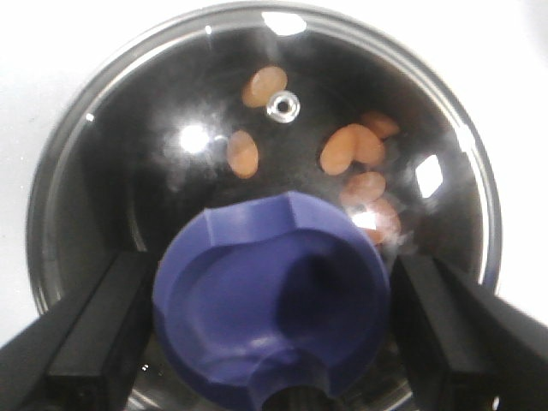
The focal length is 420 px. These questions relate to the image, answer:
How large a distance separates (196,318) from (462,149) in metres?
0.116

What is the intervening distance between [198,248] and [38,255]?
89mm

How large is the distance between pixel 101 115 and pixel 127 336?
3.47 inches

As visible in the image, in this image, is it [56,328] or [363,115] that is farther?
[363,115]

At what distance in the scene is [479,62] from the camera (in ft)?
0.781

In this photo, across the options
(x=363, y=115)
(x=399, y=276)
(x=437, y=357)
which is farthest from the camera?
(x=363, y=115)

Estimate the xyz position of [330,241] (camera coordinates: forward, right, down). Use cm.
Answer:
(9.1, 1.2, 1.2)

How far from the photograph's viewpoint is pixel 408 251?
0.794 feet

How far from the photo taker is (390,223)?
0.798 feet

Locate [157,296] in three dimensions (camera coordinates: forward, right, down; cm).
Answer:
(9.4, -2.6, 2.5)

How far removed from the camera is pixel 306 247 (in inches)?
3.63

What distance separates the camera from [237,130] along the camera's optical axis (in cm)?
22.9

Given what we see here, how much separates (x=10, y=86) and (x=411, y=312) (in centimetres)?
23.6

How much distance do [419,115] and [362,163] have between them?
0.074 meters

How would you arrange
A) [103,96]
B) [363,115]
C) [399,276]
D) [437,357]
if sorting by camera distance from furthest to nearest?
[363,115] → [103,96] → [399,276] → [437,357]

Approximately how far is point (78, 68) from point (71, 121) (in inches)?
3.91

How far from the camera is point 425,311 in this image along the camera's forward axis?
8.7 cm

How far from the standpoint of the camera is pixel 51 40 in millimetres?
227

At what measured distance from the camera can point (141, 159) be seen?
0.224 m

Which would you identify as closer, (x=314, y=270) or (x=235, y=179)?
(x=314, y=270)

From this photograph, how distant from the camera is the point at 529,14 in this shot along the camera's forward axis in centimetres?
23.6

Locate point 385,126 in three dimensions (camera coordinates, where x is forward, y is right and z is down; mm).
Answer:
(226, 60, -32)

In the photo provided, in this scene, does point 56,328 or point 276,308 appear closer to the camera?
point 56,328
